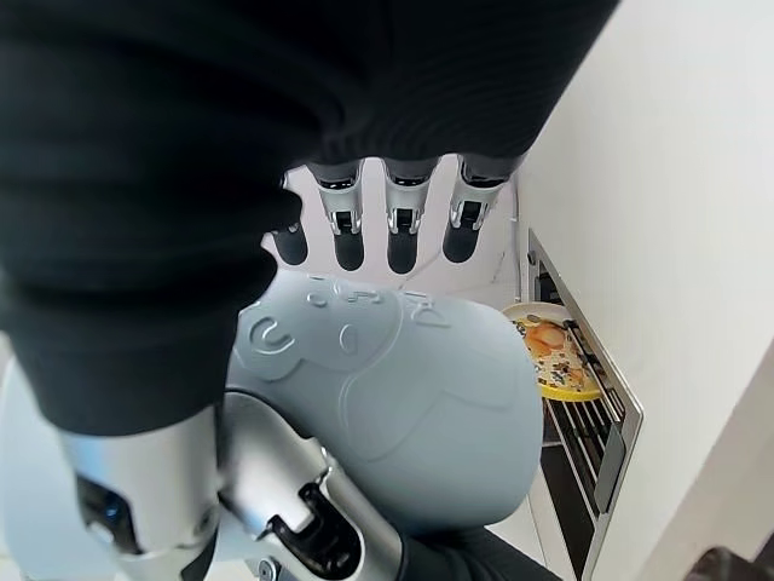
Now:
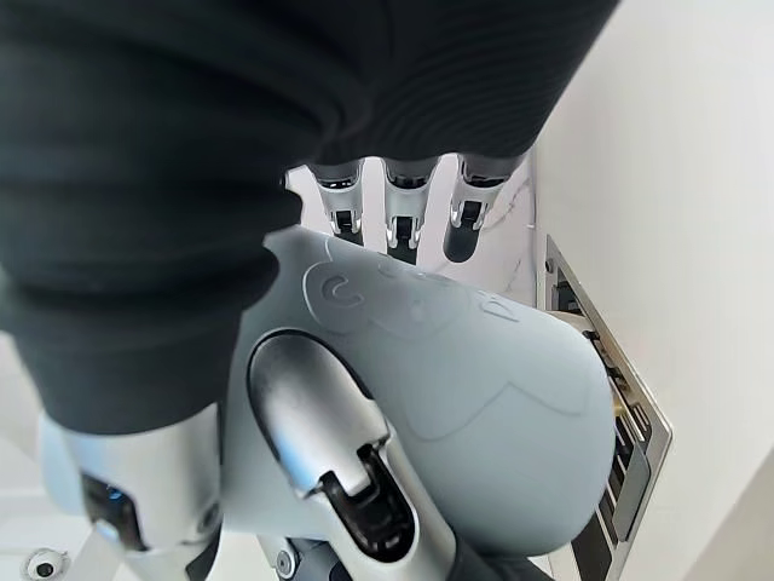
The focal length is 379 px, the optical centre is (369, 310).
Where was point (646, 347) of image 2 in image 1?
[619, 337]
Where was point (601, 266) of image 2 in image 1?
[579, 260]
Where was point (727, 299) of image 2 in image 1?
[686, 295]
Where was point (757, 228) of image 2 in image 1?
[710, 234]
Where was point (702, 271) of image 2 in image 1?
[665, 269]
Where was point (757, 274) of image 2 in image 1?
[710, 274]
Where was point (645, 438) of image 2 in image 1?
[620, 419]
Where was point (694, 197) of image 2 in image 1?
[658, 203]
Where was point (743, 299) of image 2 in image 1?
[699, 296]
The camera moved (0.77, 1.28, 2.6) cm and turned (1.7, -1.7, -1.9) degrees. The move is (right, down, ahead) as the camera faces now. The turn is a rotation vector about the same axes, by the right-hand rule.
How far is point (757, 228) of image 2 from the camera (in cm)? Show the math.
Match in image 1: (710, 234)
Lens distortion: small
With the camera's turn undone = (710, 234) rotated by (-1.7, 1.7, 1.9) degrees = (731, 255)
Shift in y = 255 - 228 = 27 px
Pixels from centre = 255 - 310 = -55 px
Depth = (focal length × move down - pixels from centre × move ahead) / shift = (379 × 1.28 - (-55) × 2.6) / 27 = (485.12 - (-143)) / 27 = 628.12 / 27 = 23.3 cm
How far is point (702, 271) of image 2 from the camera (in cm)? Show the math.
Match in image 1: (665, 269)
Lens distortion: small
With the camera's turn undone = (665, 269) rotated by (-1.7, 1.7, 1.9) degrees = (684, 290)
Shift in y = 290 - 271 = 19 px
Pixels from centre = 290 - 310 = -20 px
Depth = (focal length × move down - pixels from centre × move ahead) / shift = (379 × 1.28 - (-20) × 2.6) / 19 = (485.12 - (-52)) / 19 = 537.12 / 19 = 28.3 cm
